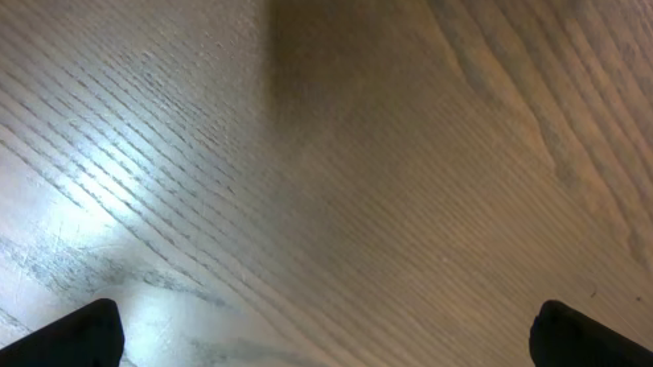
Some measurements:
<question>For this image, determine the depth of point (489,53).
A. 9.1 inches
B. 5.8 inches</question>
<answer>A</answer>
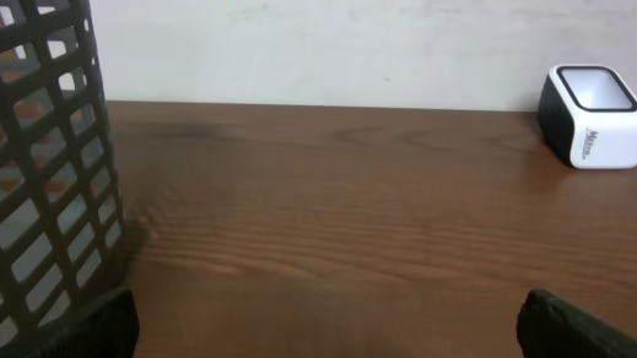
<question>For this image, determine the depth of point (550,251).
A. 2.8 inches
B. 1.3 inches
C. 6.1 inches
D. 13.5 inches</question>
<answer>D</answer>
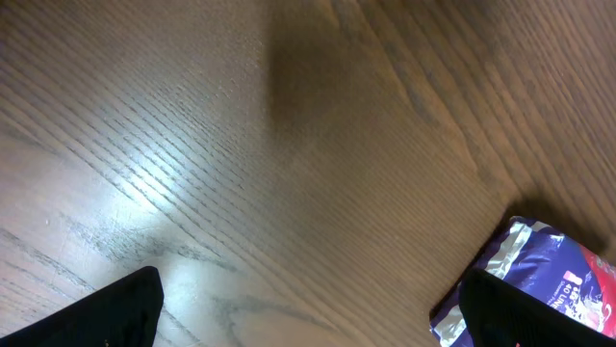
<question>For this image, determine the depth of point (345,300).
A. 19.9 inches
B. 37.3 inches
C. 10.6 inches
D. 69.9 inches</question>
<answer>C</answer>
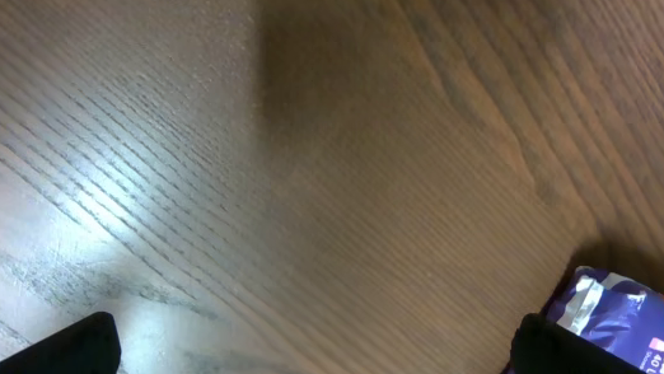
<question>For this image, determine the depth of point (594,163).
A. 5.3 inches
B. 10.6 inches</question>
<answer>B</answer>
